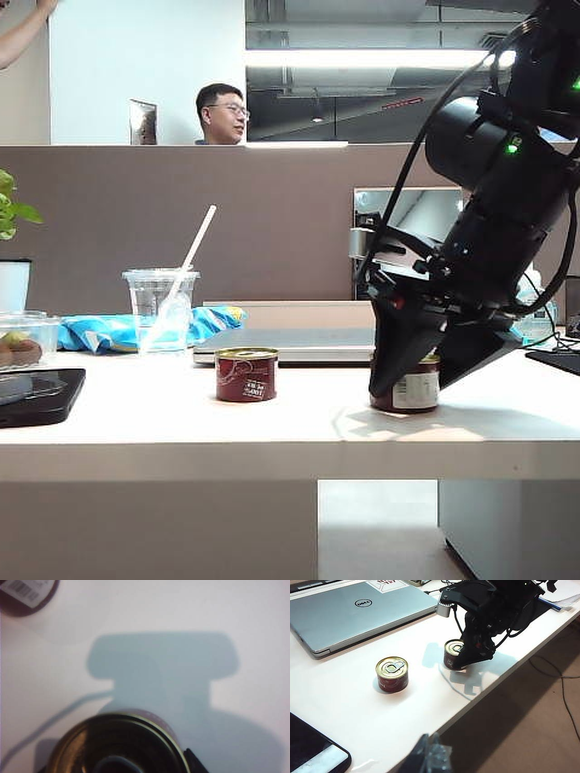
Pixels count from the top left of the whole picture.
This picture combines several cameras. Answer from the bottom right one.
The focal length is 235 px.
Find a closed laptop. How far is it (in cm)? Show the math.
Pixel: (354, 610)
Edges: (295, 631), (428, 595)
Apparent size = sqrt((428 - 295)**2 + (631 - 595)**2) = 138 px
Real size ~ 32.1 cm
Distance from the camera = focal length * real size / apparent size = 235 * 32.1 / 138 = 54.7 cm
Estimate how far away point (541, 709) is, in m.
1.421
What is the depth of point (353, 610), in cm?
55.5
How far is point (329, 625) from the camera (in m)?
0.503
